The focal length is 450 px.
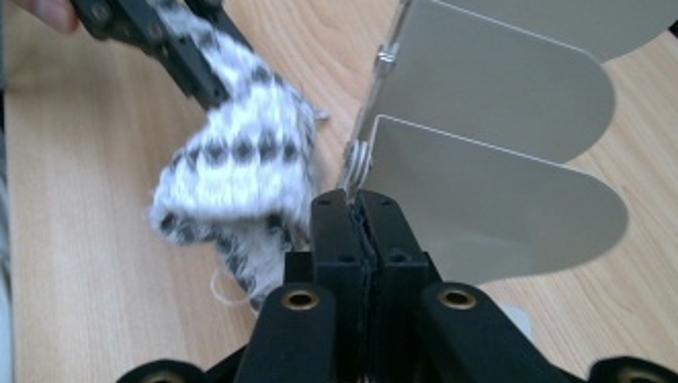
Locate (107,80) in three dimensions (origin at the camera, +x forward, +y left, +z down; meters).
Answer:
(0.310, 0.167, -0.080)

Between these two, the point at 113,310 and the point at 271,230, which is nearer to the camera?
the point at 271,230

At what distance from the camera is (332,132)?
0.324 meters

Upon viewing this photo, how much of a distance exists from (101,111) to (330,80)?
0.168 m

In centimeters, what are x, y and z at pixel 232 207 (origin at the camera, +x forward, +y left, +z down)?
(15.6, 3.8, 0.6)

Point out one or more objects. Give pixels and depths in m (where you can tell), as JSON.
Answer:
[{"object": "cloth", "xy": [238, 164], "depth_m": 0.162}, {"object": "rack", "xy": [496, 154]}]

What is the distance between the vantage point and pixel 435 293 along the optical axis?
7.3 centimetres

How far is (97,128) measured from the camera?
28.9cm

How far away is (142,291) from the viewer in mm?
243

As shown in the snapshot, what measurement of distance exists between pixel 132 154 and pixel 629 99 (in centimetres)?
41.0

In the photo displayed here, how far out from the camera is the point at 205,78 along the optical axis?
185 millimetres

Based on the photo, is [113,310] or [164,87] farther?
[164,87]

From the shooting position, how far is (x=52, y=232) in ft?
0.818

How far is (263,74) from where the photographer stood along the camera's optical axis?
186 mm

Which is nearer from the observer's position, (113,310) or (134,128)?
(113,310)

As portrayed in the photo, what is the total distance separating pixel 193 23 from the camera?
189 millimetres

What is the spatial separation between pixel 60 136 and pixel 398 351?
288 millimetres
